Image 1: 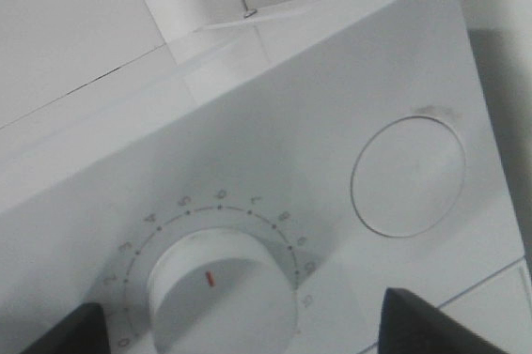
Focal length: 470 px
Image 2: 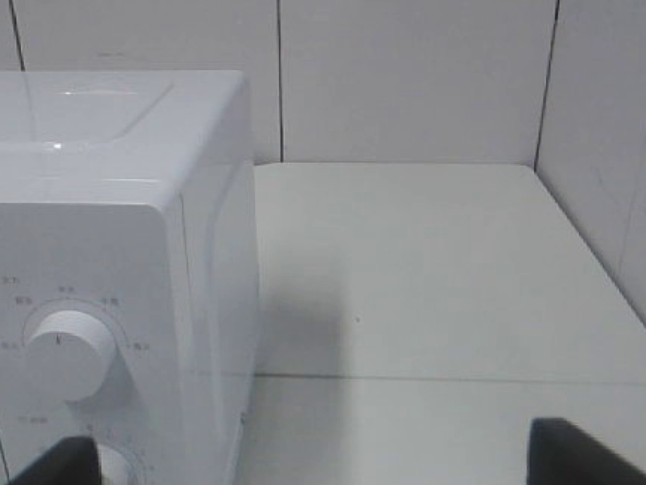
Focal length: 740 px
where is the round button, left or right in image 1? right
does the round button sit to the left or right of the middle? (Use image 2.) left
